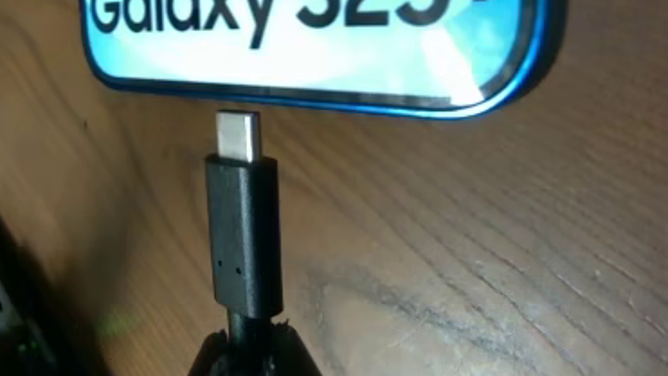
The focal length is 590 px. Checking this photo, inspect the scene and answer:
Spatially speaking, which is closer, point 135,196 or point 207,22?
point 207,22

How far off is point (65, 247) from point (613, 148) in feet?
1.168

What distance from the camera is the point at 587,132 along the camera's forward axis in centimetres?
22.9

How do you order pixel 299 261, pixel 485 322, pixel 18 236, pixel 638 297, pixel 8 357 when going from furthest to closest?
pixel 18 236 > pixel 8 357 > pixel 299 261 > pixel 485 322 > pixel 638 297

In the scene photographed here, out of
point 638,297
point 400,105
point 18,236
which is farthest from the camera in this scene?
point 18,236

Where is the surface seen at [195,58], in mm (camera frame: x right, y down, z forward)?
(-19, -18, 78)

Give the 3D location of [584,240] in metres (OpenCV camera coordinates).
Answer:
(0.088, 0.018, 0.227)

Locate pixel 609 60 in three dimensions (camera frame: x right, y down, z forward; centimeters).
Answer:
(9.7, -4.6, 22.6)

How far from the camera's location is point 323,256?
286mm

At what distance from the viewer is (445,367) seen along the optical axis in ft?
0.825

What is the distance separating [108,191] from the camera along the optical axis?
0.384m

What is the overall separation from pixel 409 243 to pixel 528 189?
53mm

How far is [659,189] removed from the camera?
21.6cm

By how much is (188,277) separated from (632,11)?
250 millimetres

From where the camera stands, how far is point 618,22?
0.741ft

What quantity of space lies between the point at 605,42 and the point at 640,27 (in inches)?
0.43

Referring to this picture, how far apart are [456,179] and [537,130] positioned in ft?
0.119

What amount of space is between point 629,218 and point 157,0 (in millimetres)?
192

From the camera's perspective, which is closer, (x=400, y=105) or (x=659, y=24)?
(x=400, y=105)

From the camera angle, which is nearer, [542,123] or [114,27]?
[114,27]

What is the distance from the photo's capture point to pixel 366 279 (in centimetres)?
27.3

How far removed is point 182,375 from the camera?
1.100ft

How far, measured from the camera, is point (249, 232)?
8.7cm
